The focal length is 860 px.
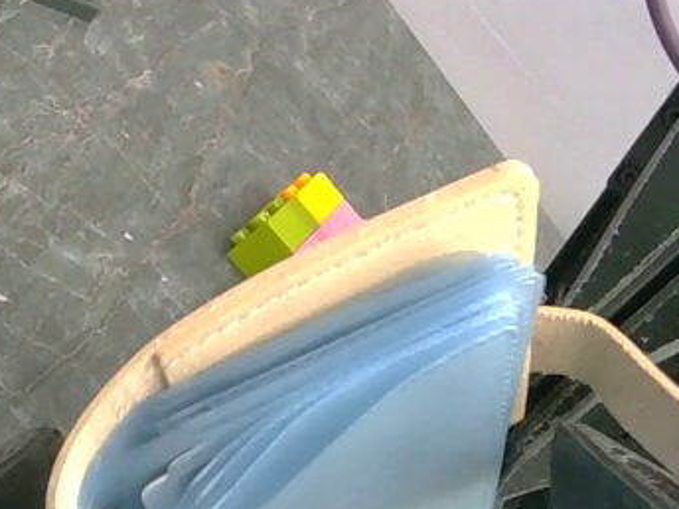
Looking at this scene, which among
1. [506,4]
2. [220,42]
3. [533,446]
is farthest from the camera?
[506,4]

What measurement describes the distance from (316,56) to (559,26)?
8.71 inches

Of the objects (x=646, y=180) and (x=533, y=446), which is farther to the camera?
(x=646, y=180)

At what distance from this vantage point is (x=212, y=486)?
0.112 metres

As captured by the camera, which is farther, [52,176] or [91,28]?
[91,28]

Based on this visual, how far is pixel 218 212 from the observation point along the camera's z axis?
16.58 inches

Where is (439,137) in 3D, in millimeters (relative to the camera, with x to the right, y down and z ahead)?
(72, -84, 635)

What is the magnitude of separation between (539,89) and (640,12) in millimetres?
92

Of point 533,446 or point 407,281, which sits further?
point 533,446

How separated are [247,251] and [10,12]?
0.491ft

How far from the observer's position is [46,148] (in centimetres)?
36.4

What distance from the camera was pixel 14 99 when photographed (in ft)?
1.195

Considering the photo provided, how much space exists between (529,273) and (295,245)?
11.13 inches

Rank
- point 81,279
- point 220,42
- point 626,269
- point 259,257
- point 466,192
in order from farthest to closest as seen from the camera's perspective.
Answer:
point 220,42 > point 259,257 > point 81,279 > point 626,269 > point 466,192

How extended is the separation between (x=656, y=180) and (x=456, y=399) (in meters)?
0.093

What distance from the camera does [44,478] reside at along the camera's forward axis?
5.18 inches

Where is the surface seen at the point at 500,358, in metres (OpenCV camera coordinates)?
(0.023, 0.015, 0.124)

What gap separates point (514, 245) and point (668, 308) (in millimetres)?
69

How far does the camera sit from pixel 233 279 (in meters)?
0.404

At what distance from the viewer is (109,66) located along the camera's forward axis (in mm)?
418

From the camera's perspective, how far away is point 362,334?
4.54 inches

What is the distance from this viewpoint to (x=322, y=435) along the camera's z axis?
11.7 cm

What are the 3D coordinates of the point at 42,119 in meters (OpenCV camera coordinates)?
(-0.128, -0.057, 0.370)
